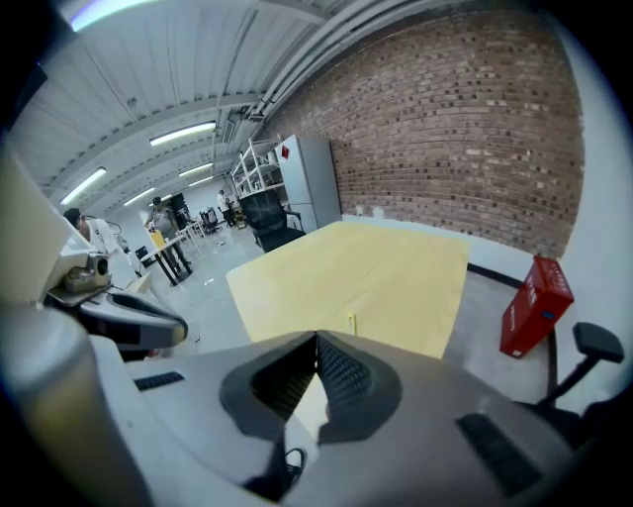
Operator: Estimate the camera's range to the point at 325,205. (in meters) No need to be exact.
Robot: about 1.91 m
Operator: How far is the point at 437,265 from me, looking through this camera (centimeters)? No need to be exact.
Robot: about 30 cm
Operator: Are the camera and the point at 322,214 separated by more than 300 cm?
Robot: no
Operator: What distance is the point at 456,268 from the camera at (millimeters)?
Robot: about 271 mm
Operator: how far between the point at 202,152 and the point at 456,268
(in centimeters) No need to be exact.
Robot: about 535 cm
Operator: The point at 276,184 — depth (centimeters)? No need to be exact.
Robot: about 269 cm
